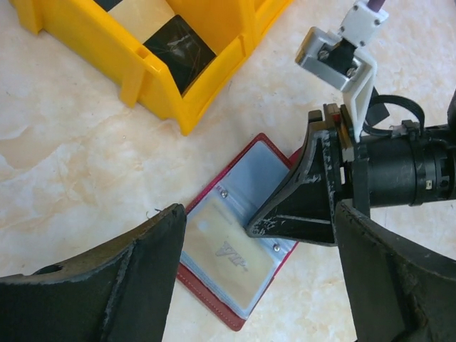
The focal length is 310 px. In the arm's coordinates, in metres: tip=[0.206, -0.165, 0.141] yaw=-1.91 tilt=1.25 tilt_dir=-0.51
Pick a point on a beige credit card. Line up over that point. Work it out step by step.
Beige credit card: pixel (230, 256)
Spot straight below the gripper: (188, 239)
Offset right in the picture ≈ 0.039 m
Offset up in the picture ≈ -0.012 m
Picture right, in the arm's axes = (cos(yaw), sin(yaw)) = (cos(-1.91), sin(-1.91)) = (-0.333, -0.943)
Picture up, in the arm's axes = (-sin(yaw), cos(yaw)) = (0.943, -0.333)
Move = offset right × picture right + offset up × picture up = 0.039 × (-0.333, -0.943) + (-0.012) × (0.943, -0.333) = (-0.024, -0.033) m
Target = tip + move = (0.206, -0.165) + (-0.024, -0.033) = (0.182, -0.198) m
Distance to move = √((-0.024)² + (-0.033)²) = 0.041 m
Lined up to begin with (within 0.02 m)? 0.041 ≥ 0.02, so no
